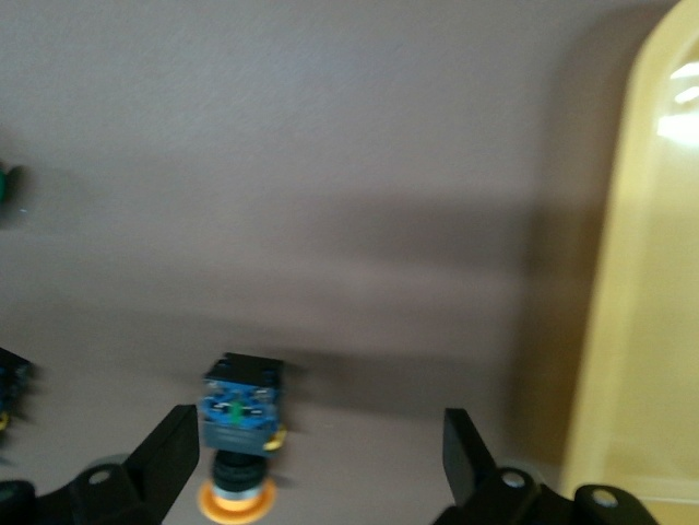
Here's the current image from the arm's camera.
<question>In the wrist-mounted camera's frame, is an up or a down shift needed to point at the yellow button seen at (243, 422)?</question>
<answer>down</answer>
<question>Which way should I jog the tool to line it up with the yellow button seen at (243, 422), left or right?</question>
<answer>left</answer>
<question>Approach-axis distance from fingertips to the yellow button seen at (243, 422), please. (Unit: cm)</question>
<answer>3.4 centimetres</answer>
